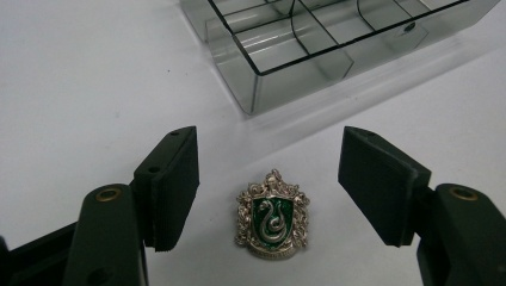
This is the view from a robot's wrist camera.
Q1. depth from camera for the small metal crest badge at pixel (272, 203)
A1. 11.7 cm

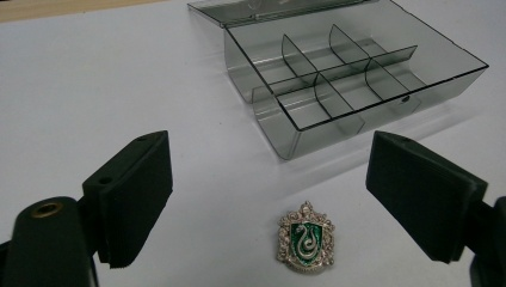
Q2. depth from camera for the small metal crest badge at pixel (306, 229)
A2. 15.1 cm

